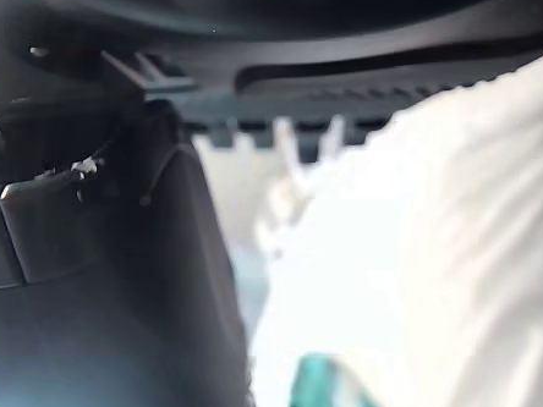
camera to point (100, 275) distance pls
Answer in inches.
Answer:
It's roughly 2.1 inches from the lens.
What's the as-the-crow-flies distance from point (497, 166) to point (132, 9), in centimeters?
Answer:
Just about 35.5 centimeters.
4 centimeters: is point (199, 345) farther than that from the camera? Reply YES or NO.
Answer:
YES
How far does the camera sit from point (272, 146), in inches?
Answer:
I'd estimate 3.4 inches.
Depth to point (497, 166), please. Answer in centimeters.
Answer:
Around 33.1 centimeters.
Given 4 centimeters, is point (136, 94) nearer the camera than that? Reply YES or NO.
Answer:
NO
